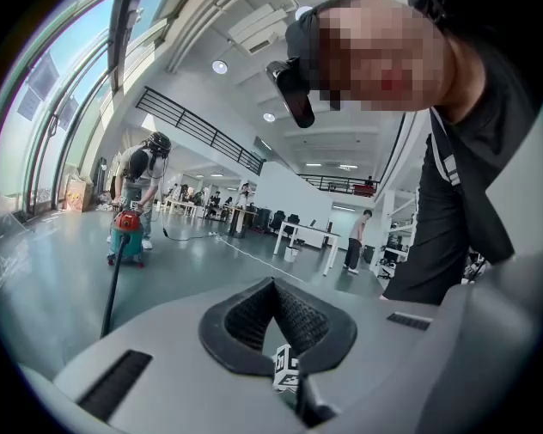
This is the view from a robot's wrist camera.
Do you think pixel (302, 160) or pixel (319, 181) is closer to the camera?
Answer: Pixel (319, 181)
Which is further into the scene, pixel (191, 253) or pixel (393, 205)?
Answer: Pixel (393, 205)
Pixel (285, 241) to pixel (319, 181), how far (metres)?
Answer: 4.27 m
